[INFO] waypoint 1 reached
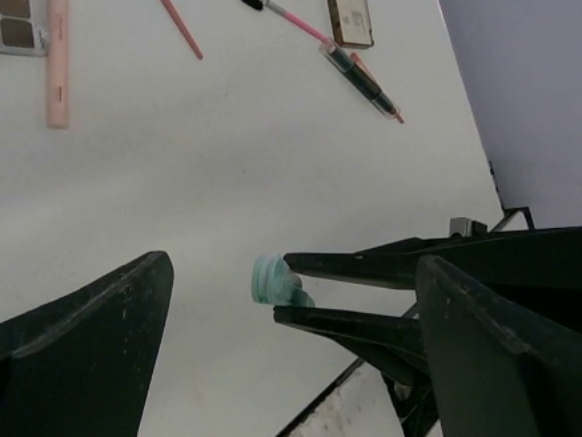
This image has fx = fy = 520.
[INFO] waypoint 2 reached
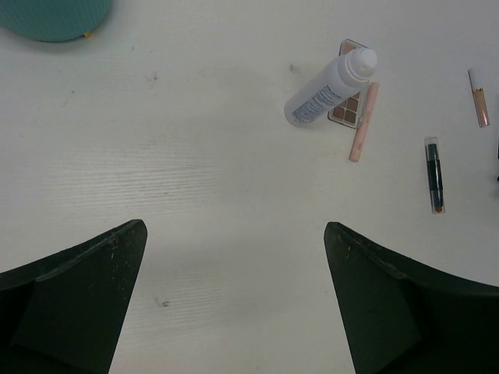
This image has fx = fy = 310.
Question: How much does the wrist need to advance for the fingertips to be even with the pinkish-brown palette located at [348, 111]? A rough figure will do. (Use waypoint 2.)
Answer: around 29 centimeters

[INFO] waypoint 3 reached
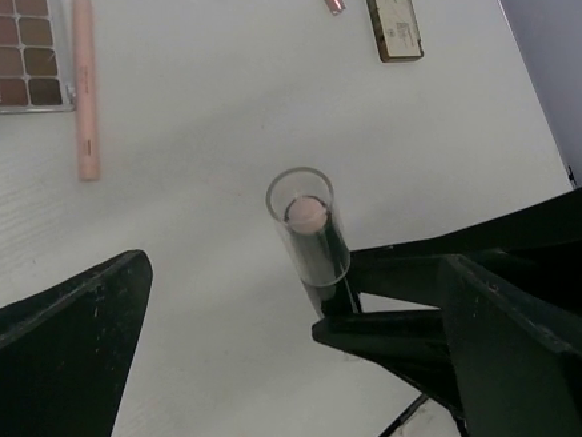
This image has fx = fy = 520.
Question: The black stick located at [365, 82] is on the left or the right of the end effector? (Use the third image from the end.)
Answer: right

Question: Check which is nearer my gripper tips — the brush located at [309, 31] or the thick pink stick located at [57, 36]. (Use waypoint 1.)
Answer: the thick pink stick

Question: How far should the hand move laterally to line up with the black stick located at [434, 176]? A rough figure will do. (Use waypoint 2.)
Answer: 30 centimeters to the right

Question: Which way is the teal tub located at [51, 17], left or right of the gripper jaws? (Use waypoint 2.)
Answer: left

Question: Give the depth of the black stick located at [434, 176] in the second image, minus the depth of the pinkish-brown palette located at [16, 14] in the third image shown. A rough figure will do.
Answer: 13 centimeters

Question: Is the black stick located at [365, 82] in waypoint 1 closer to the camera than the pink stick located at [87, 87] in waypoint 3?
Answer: no

